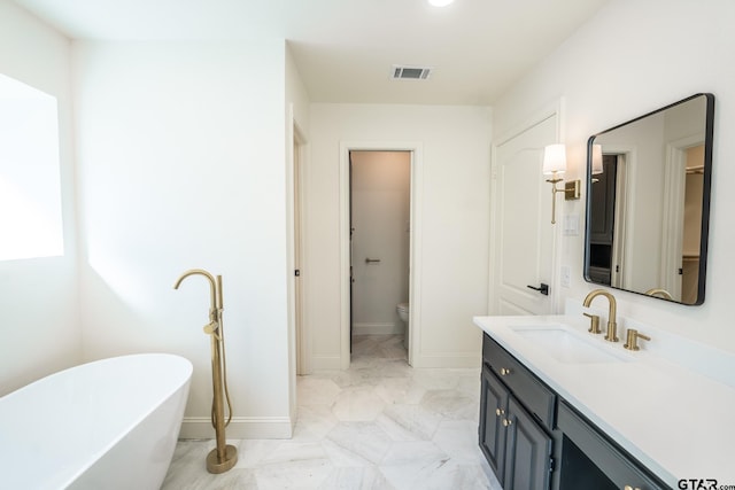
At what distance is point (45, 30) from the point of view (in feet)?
5.66

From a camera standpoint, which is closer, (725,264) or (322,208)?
(725,264)

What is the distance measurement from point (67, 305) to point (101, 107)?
121 centimetres

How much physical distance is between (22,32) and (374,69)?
75.6 inches

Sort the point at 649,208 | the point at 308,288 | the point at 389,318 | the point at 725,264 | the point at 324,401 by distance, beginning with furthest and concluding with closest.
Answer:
the point at 389,318 > the point at 308,288 > the point at 324,401 > the point at 649,208 > the point at 725,264

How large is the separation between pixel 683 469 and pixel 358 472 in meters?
1.49

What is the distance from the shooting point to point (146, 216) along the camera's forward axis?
1952 mm

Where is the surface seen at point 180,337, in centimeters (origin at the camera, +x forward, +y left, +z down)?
(200, 118, 59)

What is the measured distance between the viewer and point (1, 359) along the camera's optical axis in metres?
1.55

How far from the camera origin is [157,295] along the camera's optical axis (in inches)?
78.1

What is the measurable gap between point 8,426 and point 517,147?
334 centimetres

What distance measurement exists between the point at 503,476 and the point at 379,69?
98.2 inches

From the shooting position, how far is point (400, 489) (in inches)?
64.1

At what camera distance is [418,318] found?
2.96 meters

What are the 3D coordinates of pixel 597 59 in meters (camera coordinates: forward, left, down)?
(1.62, -1.18, -0.96)

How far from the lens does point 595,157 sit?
64.1 inches

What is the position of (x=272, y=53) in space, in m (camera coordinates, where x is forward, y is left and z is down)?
(1.90, 0.57, -1.15)

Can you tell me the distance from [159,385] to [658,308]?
2.49 meters

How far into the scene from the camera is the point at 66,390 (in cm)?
165

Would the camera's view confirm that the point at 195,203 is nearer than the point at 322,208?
Yes

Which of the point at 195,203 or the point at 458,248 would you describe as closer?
the point at 195,203

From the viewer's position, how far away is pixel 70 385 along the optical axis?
1.67 meters

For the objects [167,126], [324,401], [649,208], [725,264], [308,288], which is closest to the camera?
[725,264]
